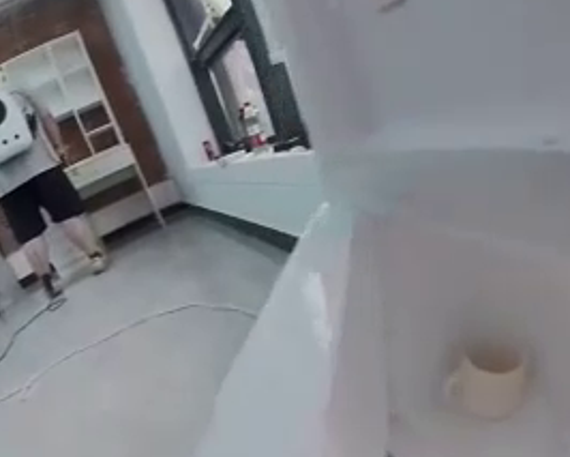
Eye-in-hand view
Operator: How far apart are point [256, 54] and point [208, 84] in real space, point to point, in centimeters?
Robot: 95.8 cm
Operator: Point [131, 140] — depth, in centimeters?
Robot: 296.0 cm
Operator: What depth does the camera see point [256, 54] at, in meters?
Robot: 1.481 m
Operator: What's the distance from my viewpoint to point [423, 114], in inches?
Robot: 9.3 in
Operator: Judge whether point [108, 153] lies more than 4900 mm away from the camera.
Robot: no
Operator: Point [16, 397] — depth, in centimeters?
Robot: 85.2 cm
